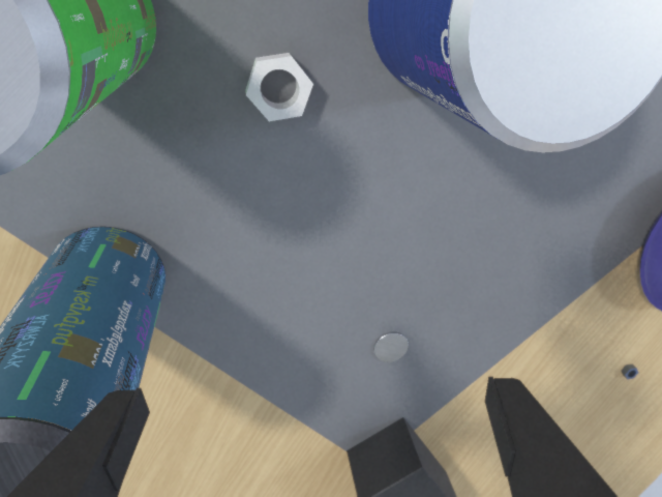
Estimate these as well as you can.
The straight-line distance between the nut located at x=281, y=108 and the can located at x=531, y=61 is 121 mm.
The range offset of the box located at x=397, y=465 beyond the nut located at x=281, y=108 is 85 mm.
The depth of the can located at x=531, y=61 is 142 mm.
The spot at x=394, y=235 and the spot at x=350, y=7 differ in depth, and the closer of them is the spot at x=350, y=7.
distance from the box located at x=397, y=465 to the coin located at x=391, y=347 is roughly 74 mm
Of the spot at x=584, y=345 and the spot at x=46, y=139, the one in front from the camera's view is the spot at x=46, y=139.
